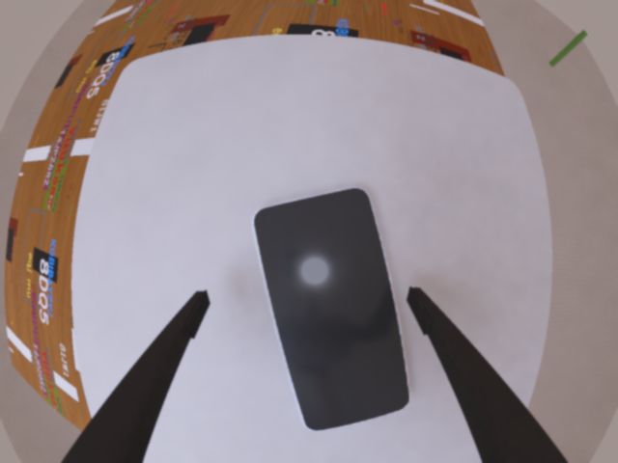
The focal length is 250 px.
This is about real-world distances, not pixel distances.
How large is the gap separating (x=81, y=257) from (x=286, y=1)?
1.043ft

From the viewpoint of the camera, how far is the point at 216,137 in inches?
6.33

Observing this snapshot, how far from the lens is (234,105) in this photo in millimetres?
164

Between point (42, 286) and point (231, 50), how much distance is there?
0.302 metres

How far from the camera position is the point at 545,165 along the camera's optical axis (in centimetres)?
109.3

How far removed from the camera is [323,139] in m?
0.160

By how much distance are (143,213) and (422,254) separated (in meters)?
0.197

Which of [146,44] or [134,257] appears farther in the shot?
[146,44]

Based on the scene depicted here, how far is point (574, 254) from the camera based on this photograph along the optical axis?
1016 mm

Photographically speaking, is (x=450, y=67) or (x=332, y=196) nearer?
(x=332, y=196)

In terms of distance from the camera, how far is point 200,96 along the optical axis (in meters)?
0.166

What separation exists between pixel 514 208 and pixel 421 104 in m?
0.113

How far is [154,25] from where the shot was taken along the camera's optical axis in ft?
0.606

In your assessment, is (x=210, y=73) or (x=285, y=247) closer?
(x=285, y=247)

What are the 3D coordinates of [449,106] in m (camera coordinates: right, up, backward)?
(0.115, 0.102, -0.164)

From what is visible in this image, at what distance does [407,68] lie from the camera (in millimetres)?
169

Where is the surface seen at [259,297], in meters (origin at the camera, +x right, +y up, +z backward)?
(-0.030, -0.041, -0.147)

